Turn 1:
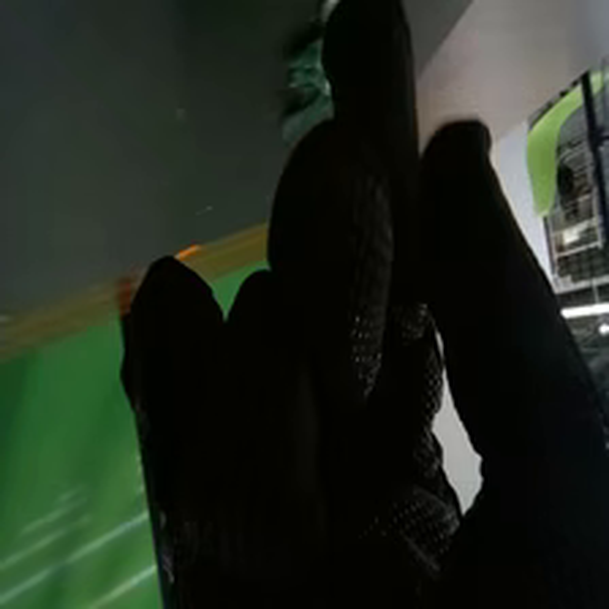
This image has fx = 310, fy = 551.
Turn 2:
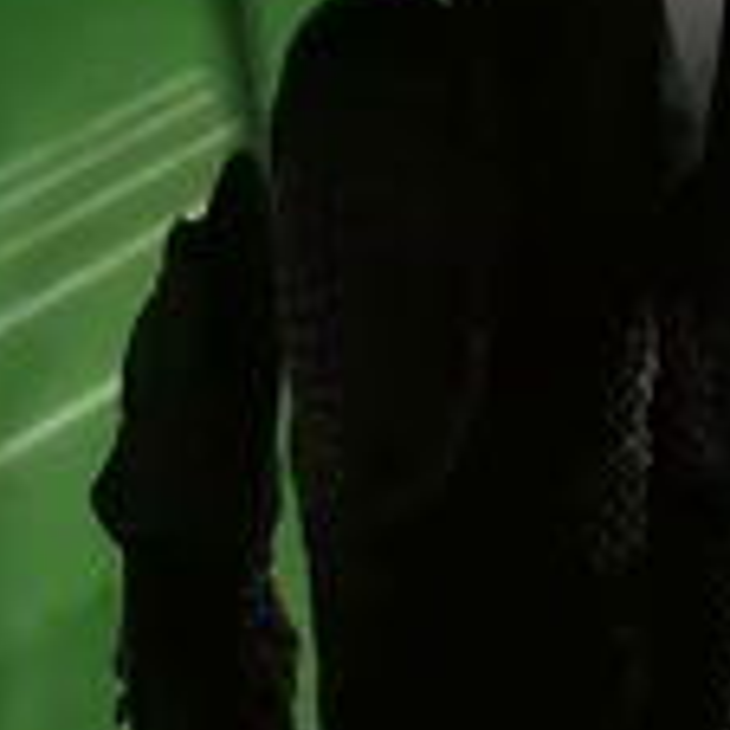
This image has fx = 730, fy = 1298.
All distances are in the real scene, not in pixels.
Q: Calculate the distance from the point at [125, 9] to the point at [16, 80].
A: 17.3 centimetres
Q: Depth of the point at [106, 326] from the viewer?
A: 129.7 centimetres
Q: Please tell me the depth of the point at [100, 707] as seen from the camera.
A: 138.7 centimetres
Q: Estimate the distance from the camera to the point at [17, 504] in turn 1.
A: 105.1 centimetres
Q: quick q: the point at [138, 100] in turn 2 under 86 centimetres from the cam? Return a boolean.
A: False
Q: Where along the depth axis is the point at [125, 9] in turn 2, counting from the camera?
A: 122.2 centimetres
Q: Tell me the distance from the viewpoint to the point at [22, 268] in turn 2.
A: 123.7 centimetres
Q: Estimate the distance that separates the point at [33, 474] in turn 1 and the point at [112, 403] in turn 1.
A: 26.6 centimetres
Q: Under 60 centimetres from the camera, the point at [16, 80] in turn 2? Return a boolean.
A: False
